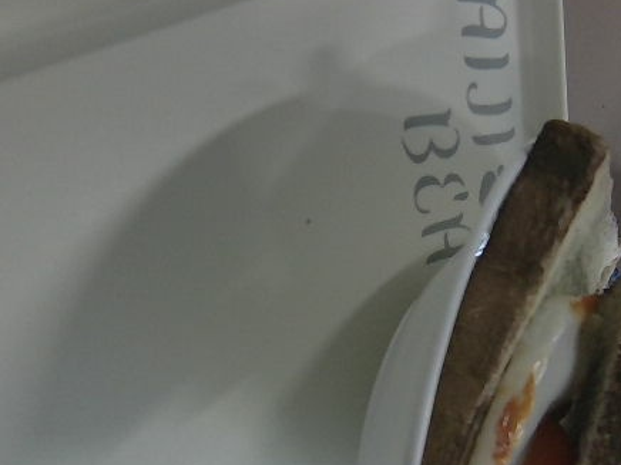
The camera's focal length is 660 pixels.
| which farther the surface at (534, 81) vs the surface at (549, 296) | the surface at (534, 81) |
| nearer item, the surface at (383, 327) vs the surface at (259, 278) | the surface at (259, 278) |
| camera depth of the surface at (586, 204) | 0.16 m |
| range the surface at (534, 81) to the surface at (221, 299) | 0.16 m |
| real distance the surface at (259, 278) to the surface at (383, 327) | 0.06 m |
